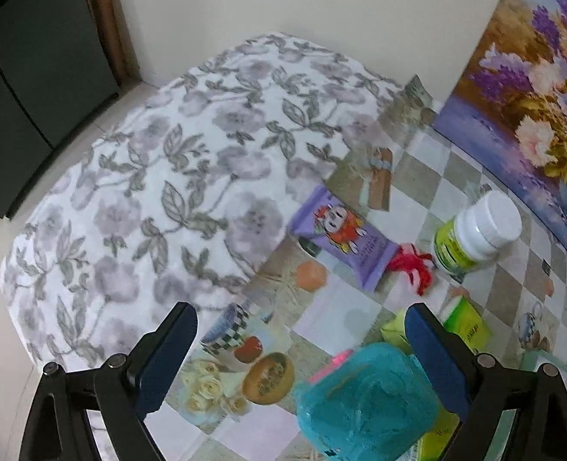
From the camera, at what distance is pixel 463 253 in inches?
8.18

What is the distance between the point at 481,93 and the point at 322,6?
1.109 feet

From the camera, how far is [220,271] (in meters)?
0.25

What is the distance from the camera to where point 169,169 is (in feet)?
0.97

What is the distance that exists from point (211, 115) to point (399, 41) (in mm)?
348

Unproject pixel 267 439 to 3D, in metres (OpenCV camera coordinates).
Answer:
(-0.018, 0.190, 0.186)

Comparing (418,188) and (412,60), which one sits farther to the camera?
(412,60)

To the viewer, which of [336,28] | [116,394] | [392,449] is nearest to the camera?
[116,394]

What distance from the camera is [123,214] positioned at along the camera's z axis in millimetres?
271

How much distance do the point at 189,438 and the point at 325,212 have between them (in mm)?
257

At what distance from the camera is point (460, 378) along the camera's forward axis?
0.187 ft

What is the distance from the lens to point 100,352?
0.680 ft

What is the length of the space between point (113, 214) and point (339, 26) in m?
0.50

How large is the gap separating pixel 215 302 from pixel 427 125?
39.1 centimetres

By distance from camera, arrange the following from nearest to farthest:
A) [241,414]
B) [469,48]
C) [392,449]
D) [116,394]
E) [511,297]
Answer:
1. [116,394]
2. [392,449]
3. [241,414]
4. [511,297]
5. [469,48]

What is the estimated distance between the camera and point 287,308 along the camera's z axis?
23.6 centimetres

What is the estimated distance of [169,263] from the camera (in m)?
0.25

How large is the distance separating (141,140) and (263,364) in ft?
1.05

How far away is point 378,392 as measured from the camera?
0.13 meters

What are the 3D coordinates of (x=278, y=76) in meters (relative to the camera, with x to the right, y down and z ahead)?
(-0.010, -0.251, 0.378)

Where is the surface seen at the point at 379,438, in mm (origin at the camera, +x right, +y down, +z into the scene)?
(57, 130, 118)

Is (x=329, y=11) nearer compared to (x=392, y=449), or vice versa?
(x=392, y=449)
